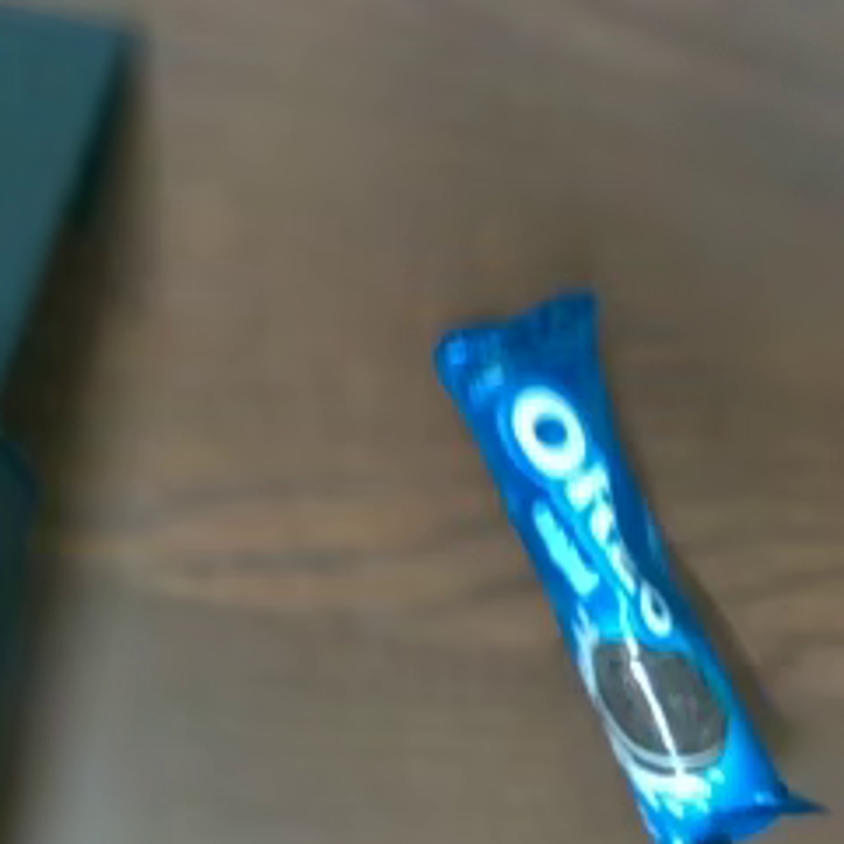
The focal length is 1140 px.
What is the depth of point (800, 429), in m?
0.411
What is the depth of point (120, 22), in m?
0.429
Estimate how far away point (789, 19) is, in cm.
46.0
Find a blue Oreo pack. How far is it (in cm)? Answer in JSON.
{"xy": [516, 365], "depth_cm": 36.9}
